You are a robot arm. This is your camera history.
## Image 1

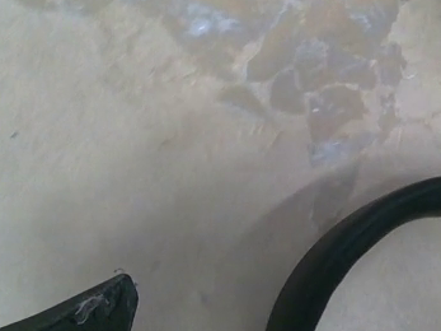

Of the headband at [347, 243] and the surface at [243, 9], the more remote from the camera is the surface at [243, 9].
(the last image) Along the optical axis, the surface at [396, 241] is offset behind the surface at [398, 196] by 3.5 centimetres.
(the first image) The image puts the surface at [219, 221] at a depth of 21.5 centimetres.
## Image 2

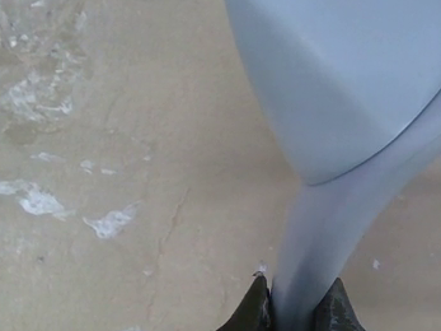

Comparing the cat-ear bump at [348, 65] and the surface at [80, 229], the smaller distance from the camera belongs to the cat-ear bump at [348, 65].
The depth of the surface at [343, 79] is 9.2 centimetres.
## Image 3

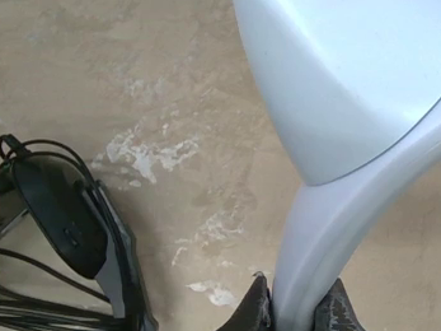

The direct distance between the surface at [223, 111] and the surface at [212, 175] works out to 5.0 centimetres.
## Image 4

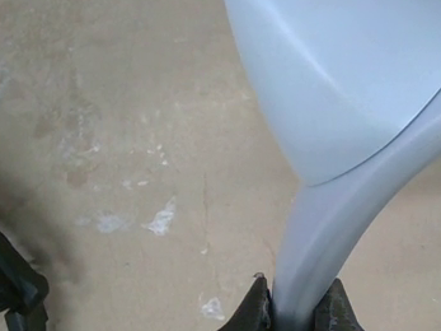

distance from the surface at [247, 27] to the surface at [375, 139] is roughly 3.1 centimetres
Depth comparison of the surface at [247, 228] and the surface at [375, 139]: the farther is the surface at [247, 228].
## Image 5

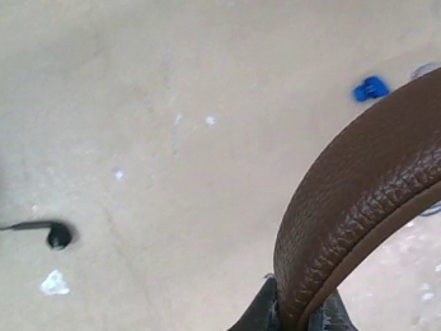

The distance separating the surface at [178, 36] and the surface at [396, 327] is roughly 26.5 centimetres.
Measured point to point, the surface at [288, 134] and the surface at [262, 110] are 2.5 centimetres apart.
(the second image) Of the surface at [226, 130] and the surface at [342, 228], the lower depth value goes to the surface at [342, 228].
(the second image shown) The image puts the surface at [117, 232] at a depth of 31.0 centimetres.
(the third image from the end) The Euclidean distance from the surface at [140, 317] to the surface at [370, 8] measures 31.4 centimetres.
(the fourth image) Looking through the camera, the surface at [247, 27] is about 10.3 centimetres away.
